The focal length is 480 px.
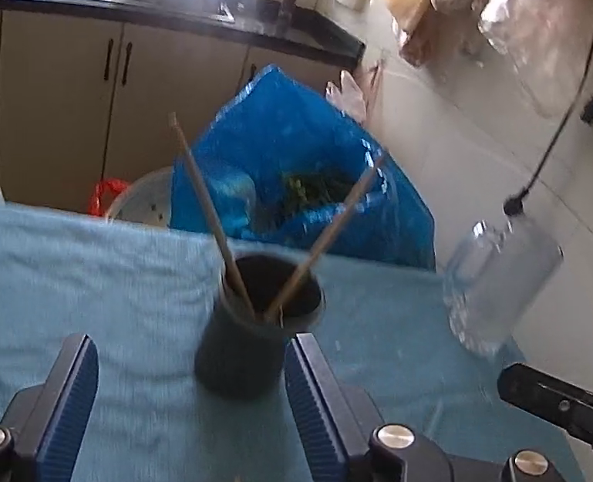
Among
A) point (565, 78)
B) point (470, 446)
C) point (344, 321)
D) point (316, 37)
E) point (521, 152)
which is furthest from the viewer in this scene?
point (316, 37)

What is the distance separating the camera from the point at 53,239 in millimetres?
437

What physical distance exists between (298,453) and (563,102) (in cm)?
61.8

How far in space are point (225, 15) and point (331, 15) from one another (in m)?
0.44

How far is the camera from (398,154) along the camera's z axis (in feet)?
3.73

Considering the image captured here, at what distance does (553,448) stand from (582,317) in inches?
8.84

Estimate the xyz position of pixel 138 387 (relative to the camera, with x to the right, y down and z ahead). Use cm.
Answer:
(-12.0, 11.7, 34.6)

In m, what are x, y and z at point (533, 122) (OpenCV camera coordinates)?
(0.416, -0.193, 0.726)

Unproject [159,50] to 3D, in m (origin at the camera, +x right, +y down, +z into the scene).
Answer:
(-0.373, -0.543, 1.227)

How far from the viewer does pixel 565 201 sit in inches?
25.73

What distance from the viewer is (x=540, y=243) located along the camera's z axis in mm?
494

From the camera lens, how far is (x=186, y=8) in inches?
50.56

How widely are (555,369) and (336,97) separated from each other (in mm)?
847

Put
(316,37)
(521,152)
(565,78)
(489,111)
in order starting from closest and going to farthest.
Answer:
(565,78), (521,152), (489,111), (316,37)

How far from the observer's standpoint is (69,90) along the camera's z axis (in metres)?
1.23

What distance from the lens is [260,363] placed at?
1.135ft

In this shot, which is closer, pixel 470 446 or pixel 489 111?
pixel 470 446

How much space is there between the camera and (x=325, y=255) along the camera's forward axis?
588mm

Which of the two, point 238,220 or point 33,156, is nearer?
point 238,220

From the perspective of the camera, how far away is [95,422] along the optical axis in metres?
0.30

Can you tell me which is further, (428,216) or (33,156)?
(33,156)

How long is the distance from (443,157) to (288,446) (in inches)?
30.14

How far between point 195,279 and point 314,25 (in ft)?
4.89
